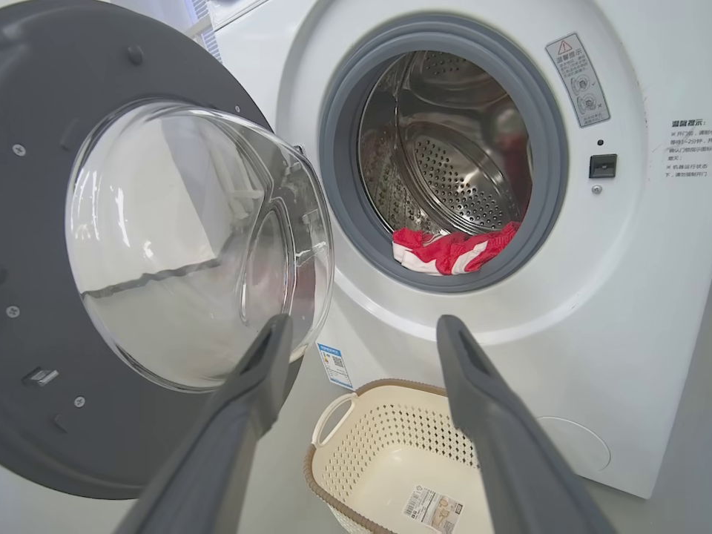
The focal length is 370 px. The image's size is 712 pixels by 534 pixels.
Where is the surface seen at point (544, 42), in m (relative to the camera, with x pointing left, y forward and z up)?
(-0.157, 0.299, 0.188)

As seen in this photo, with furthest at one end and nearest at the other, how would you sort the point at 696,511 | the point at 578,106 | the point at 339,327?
1. the point at 339,327
2. the point at 696,511
3. the point at 578,106

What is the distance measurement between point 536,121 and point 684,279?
185mm

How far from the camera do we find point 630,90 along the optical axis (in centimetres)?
27.6

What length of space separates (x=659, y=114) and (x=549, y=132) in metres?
0.08

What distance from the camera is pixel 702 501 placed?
424mm

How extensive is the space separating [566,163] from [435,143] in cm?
41.1

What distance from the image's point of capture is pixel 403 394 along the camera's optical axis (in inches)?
22.22

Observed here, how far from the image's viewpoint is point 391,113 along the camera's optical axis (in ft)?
2.24

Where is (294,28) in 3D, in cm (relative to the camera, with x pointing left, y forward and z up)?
(7.2, 42.0, 28.1)

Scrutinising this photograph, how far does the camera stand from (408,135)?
72.0cm

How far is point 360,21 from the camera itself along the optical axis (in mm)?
383

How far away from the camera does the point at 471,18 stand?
12.66 inches

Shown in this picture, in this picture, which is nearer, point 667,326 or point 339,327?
point 667,326

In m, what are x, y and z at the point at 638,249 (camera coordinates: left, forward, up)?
(-0.246, 0.313, 0.015)

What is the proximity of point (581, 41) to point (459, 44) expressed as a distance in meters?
0.10

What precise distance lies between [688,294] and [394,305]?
341mm

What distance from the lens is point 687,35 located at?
0.772 ft

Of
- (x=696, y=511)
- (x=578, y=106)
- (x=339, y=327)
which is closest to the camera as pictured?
(x=578, y=106)

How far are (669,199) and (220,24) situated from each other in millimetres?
547

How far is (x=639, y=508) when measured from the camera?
0.44m

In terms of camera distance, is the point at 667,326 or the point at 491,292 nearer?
the point at 667,326

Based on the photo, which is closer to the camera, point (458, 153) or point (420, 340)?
point (420, 340)
